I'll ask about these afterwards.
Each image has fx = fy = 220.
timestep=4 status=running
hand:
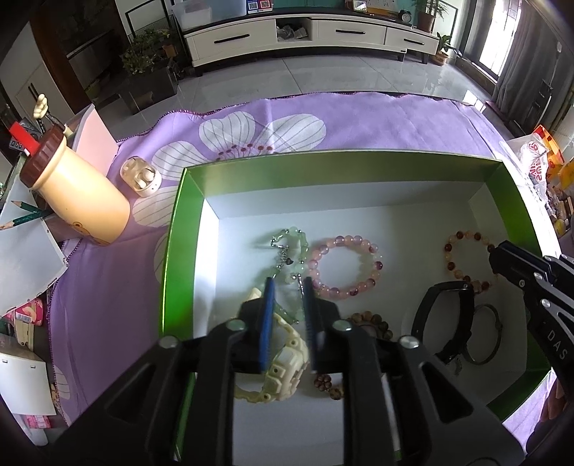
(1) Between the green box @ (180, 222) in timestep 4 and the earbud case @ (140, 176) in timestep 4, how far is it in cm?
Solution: 15.1 centimeters.
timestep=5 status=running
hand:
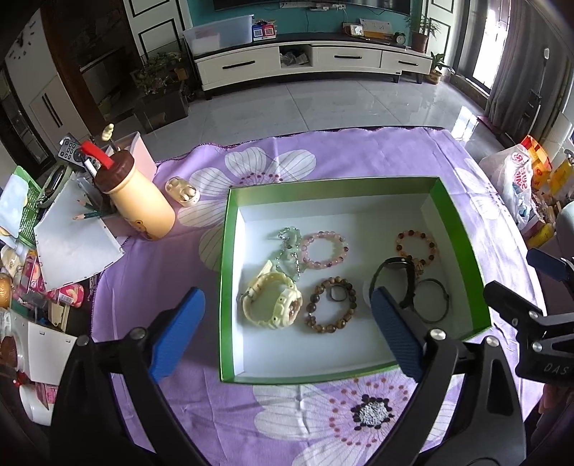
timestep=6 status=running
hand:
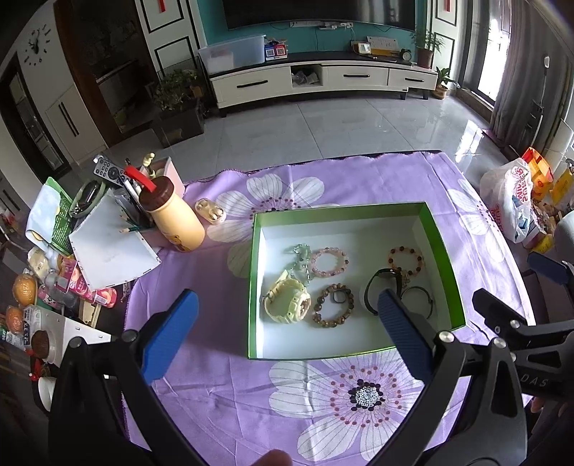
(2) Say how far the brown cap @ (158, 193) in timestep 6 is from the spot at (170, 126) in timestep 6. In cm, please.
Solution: 142.9 centimeters.
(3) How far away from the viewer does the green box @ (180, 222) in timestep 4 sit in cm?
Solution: 12.1 centimeters.
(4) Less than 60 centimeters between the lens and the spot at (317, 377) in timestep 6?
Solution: Yes.
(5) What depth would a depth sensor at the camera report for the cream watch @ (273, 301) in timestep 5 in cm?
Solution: 22.2 centimeters.
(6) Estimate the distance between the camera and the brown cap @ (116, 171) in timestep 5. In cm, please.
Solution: 19.7 centimeters.
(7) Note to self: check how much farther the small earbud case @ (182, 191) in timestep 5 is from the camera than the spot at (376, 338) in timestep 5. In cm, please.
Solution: 11.8 centimeters.
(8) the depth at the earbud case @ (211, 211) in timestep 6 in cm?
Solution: 41.2 centimeters.
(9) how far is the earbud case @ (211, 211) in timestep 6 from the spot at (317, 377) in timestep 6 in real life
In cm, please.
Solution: 34.3 centimeters.
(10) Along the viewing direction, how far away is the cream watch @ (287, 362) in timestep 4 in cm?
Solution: 10.6 centimeters.
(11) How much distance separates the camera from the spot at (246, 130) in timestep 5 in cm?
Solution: 116.2 centimeters.
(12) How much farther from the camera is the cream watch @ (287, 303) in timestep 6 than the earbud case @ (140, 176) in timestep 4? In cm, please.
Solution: 7.5 centimeters.
